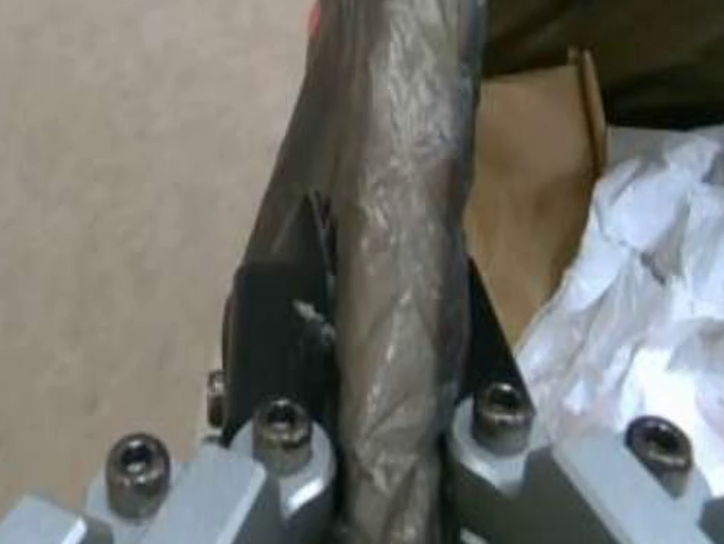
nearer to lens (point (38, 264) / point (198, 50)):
Point (38, 264).
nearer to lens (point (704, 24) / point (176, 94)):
Point (704, 24).
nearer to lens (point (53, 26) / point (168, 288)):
Point (168, 288).
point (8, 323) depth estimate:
535 mm.
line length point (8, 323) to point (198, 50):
275 mm.
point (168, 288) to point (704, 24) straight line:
420 mm.
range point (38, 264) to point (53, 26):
230 mm.
